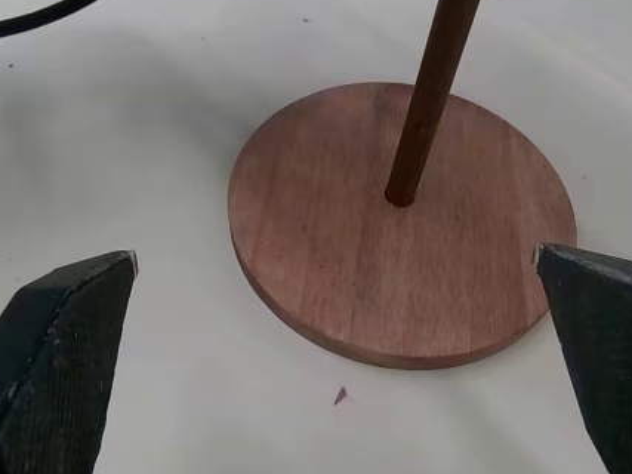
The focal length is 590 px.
The spot at pixel (105, 357) appears at a camera distance of 3.4 in.
The spot at pixel (536, 212) appears at a camera distance of 9.4 in.
The spot at pixel (42, 150) lies at roughly 9.8 in from the camera.
